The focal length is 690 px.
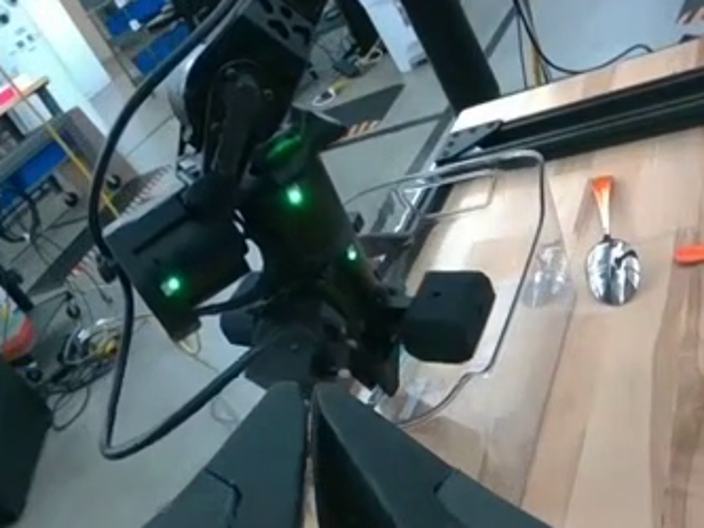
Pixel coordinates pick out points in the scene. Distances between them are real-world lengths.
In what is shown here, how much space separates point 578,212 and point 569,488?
27.7 cm

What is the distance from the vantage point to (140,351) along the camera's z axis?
2.81 m

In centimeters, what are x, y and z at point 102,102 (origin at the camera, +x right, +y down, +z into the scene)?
(-210.4, -136.6, 557.1)

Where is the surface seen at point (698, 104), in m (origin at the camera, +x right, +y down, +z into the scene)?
(0.284, -0.132, 0.624)

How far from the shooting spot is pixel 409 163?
3045 millimetres

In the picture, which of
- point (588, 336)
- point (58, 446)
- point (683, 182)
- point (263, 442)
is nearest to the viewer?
point (263, 442)

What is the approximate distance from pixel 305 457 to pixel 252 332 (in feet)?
1.15

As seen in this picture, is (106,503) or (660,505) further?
(106,503)

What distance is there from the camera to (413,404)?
49.9cm

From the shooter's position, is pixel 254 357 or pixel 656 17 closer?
pixel 254 357

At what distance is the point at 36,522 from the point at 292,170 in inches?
86.36

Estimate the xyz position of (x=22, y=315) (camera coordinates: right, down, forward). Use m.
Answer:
(-1.697, 0.265, 3.308)

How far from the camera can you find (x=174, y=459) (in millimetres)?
2070

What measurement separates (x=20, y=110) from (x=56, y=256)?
117.5cm

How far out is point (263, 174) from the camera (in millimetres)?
381

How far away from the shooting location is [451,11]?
1.91m

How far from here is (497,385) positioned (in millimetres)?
480

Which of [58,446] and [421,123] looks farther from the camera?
[421,123]

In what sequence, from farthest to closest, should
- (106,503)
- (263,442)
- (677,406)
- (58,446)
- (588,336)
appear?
(58,446), (106,503), (588,336), (677,406), (263,442)

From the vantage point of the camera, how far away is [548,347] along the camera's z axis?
49.1 centimetres

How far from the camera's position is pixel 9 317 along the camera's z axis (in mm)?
3317

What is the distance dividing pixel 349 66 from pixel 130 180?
66.01 inches

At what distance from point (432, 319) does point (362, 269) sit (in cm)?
5.6
